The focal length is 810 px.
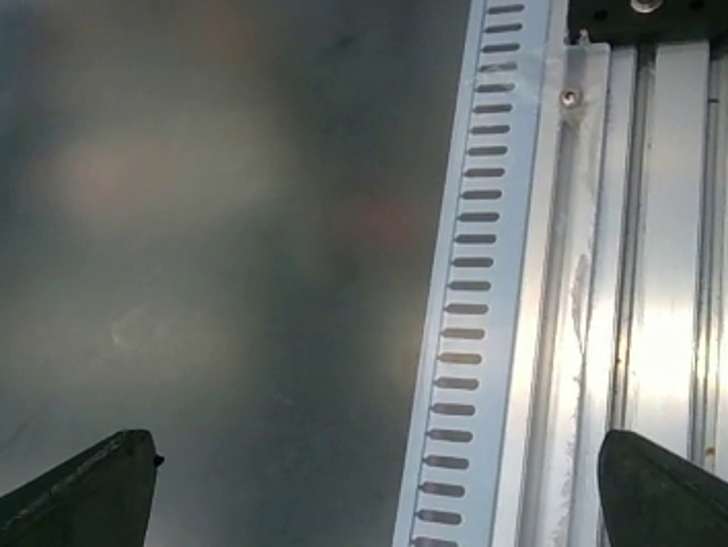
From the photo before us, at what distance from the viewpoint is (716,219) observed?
1.044 feet

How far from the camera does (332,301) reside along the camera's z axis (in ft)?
1.205

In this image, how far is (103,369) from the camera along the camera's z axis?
40.1 centimetres

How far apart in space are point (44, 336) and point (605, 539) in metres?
0.299

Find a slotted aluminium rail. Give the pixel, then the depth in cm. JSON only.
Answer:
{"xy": [498, 354], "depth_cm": 32.8}

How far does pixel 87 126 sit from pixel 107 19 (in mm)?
75

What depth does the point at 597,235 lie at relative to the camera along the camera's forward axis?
33.2 cm

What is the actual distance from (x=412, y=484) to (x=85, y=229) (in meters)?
0.237

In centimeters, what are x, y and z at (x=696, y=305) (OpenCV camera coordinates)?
(12.8, 1.2, 30.7)

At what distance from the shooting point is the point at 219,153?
428 mm

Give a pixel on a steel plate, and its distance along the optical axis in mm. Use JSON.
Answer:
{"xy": [128, 251], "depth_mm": 425}

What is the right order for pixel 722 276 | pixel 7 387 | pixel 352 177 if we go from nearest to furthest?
1. pixel 722 276
2. pixel 352 177
3. pixel 7 387

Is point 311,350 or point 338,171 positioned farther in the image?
point 338,171

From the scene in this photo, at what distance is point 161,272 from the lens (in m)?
0.411

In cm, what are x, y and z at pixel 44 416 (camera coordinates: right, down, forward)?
(-16.1, 7.2, 40.3)

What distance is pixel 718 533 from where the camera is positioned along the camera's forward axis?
0.303 ft

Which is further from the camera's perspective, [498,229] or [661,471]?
[498,229]

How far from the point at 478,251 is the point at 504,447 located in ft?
0.283

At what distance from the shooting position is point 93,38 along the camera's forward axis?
50.3 cm
